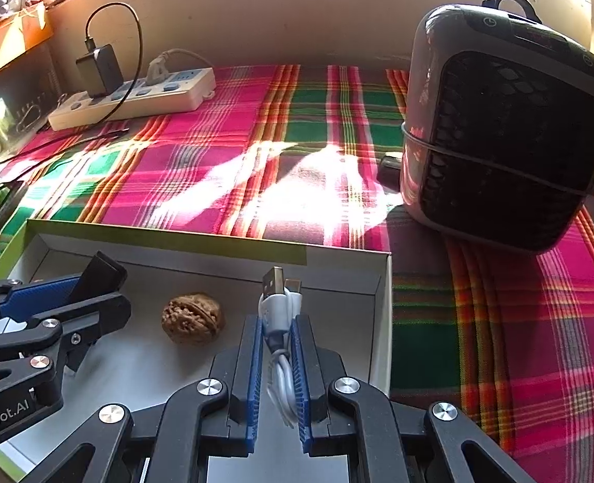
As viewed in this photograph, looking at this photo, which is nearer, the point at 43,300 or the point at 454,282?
the point at 43,300

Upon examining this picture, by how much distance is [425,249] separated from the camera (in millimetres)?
180

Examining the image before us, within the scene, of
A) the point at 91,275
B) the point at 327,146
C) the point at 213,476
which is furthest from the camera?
the point at 327,146

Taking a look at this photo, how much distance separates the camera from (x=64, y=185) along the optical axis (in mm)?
249

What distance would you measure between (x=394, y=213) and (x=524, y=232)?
85 mm

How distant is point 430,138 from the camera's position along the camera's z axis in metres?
0.14

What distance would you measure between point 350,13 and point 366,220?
331 mm

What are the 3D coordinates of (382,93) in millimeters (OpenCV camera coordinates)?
(98, -165, 322)

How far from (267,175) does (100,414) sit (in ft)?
0.65

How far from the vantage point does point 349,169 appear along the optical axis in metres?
0.23

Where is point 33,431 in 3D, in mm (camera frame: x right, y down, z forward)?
(-146, 109, 108)

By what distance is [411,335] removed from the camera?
5.80 inches

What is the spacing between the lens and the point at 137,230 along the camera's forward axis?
15.4 cm

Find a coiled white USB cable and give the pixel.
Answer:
(278, 306)

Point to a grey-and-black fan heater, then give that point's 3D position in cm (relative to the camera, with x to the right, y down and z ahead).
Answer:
[508, 125], at (9.8, -5.3, 11.5)

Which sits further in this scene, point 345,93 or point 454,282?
point 345,93

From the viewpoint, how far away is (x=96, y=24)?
1.194ft

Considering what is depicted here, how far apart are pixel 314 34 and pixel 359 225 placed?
33.3cm

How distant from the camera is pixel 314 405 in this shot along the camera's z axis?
0.230 feet

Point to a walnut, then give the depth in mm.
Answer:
(191, 318), 132 mm
